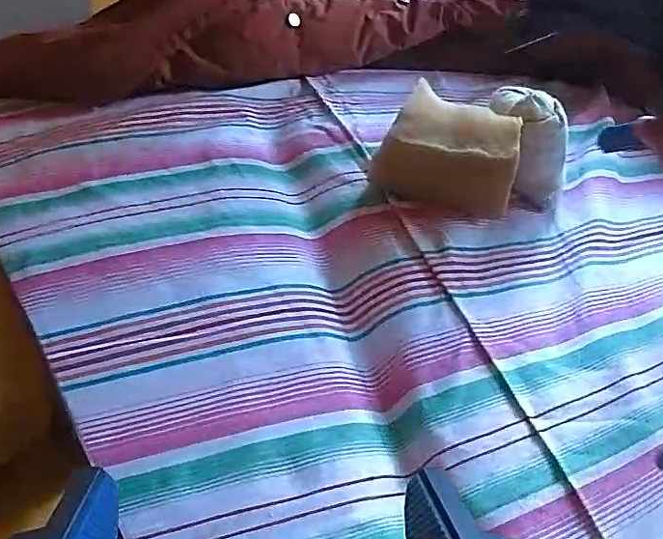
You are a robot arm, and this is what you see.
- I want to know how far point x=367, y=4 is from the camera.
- It's about 44.1 centimetres away.
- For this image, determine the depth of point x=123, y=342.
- Estimated at 24.0 centimetres.
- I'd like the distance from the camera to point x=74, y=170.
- Its depth is about 32.4 centimetres.
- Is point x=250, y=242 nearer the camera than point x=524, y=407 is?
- no
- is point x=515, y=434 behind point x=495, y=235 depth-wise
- no
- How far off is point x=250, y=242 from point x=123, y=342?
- Around 8.6 centimetres.
